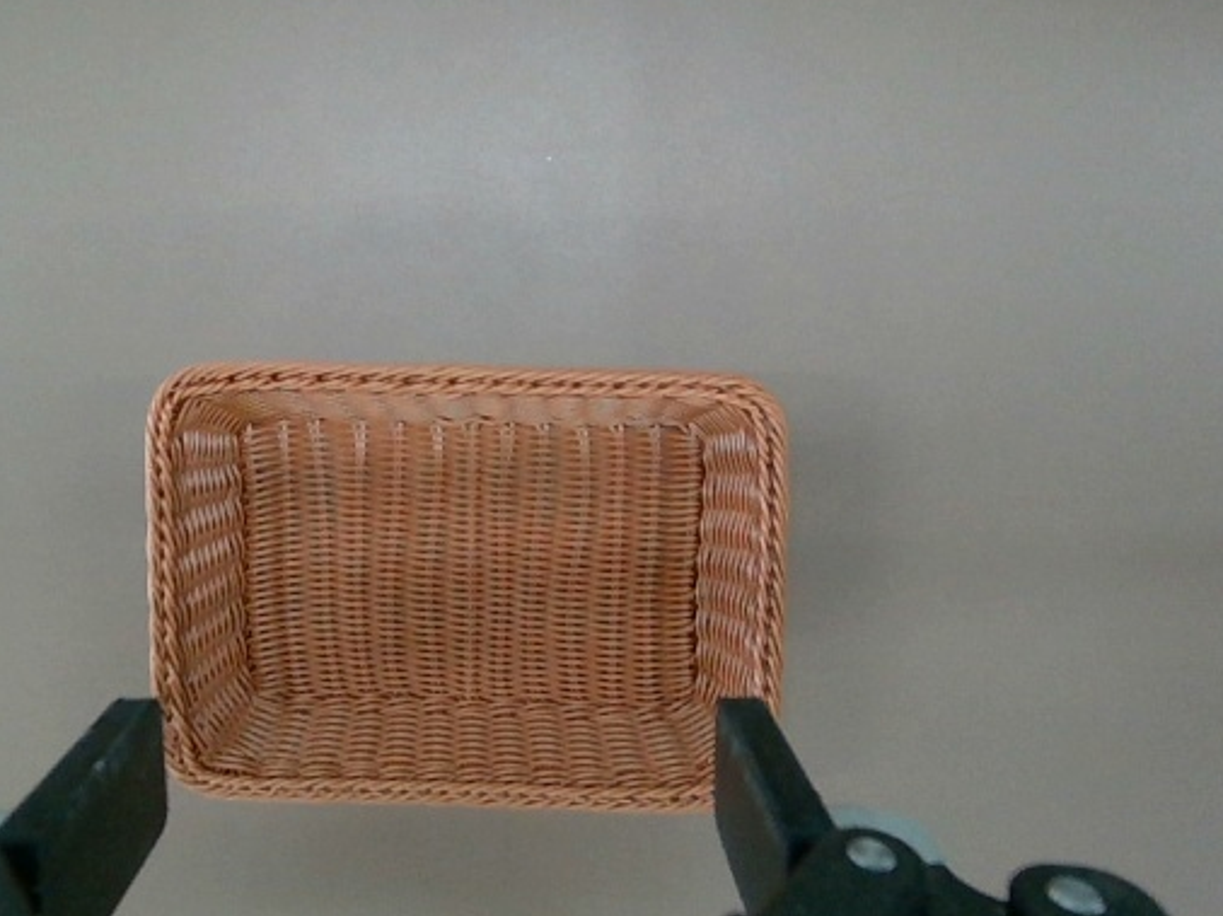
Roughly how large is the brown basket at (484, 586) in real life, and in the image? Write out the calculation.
Real size ≈ 34.1 cm
Edges: (151, 578), (782, 595)
Size in pixels = sqrt((782 - 151)^2 + (595 - 578)^2) = 631 px
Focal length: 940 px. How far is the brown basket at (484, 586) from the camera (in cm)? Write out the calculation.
Depth = focal length * real size / size in pixels = 940 * 34.1 / 631 = 50.8 cm
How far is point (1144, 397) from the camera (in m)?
0.552
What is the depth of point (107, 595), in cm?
57.5
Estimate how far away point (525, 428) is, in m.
0.553
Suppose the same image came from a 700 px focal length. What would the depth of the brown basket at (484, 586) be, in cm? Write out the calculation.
Depth = focal length * real size / size in pixels = 700 * 34.1 / 631 = 37.8 cm
